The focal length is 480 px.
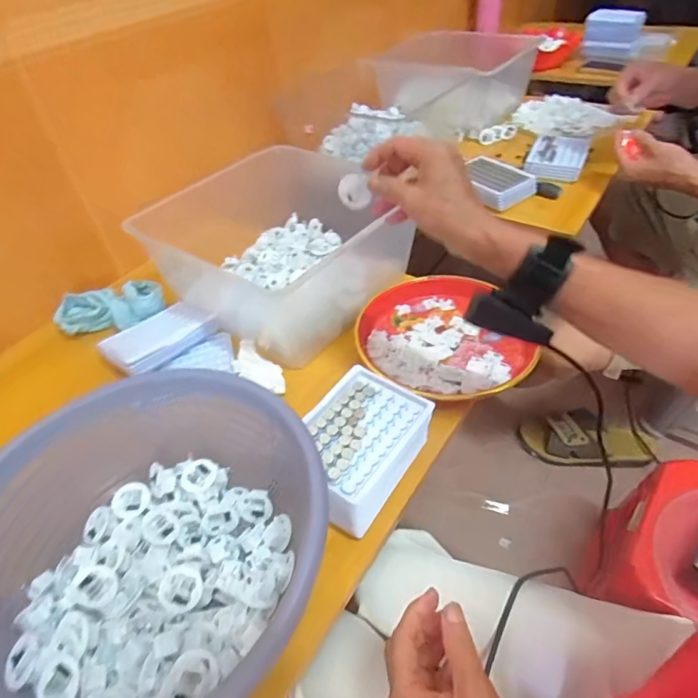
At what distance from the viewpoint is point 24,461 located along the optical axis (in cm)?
40.9

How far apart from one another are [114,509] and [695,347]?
49.4cm

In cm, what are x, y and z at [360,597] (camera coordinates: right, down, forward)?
(1.1, 24.2, 46.5)

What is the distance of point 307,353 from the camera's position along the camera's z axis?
610 mm

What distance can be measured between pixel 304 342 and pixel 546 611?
384 mm

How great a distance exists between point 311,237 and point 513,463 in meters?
0.65

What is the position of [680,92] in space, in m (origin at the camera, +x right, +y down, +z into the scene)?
(0.577, -0.446, 0.829)

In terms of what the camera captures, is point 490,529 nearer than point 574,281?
No

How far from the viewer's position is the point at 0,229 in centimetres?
63.2

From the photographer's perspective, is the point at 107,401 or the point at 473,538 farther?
the point at 473,538

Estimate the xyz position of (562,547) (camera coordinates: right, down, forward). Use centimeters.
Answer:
(39.7, 36.9, 88.6)

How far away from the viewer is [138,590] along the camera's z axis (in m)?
0.39

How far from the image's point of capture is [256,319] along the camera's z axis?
596mm

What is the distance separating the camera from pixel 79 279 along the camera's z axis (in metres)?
0.72

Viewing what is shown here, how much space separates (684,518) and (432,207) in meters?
0.57

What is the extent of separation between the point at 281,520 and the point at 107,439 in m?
0.18

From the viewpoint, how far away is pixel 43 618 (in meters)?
0.37

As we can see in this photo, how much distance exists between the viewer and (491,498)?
981mm

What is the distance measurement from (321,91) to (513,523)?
100.6 cm

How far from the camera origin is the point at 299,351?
0.61 m

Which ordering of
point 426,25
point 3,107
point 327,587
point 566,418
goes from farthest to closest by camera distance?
point 426,25 → point 566,418 → point 3,107 → point 327,587

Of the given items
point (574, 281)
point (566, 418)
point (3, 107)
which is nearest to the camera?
point (574, 281)
